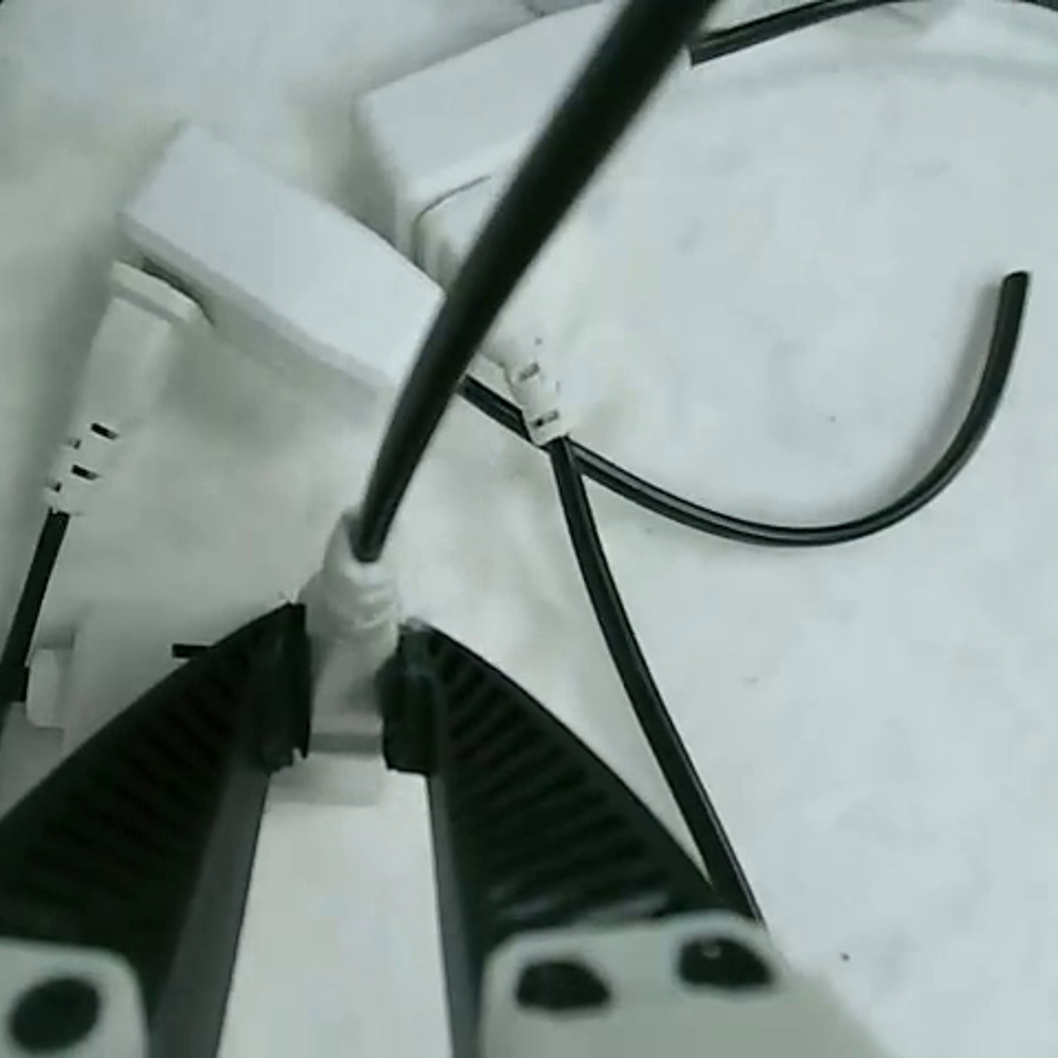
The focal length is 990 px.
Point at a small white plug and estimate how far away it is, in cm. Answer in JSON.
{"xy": [148, 320], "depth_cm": 16.4}
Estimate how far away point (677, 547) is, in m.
0.176
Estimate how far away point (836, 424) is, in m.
0.179
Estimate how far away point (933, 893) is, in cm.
17.0
